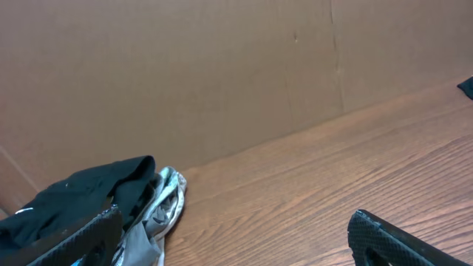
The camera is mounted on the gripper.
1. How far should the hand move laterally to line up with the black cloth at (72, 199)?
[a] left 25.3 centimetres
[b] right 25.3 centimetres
[a]
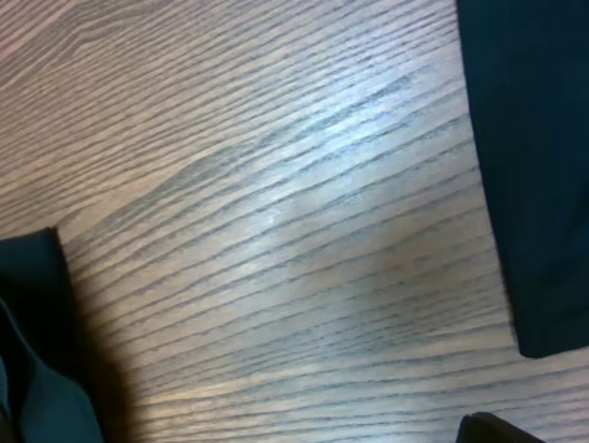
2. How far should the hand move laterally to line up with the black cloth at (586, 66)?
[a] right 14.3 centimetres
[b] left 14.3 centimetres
[a]
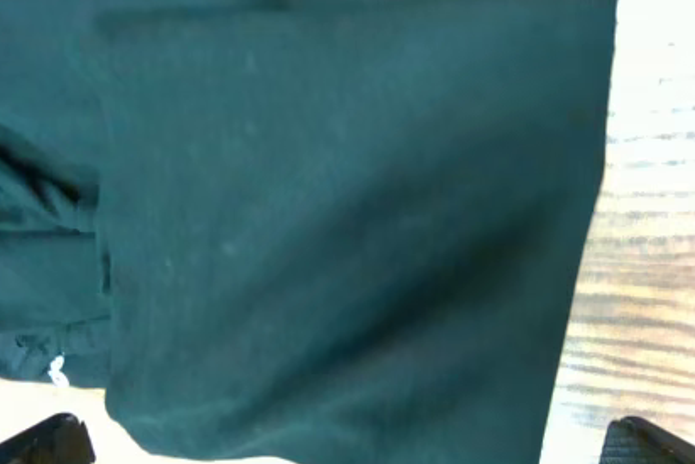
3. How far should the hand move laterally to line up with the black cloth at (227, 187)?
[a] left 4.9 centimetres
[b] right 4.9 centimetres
[a]
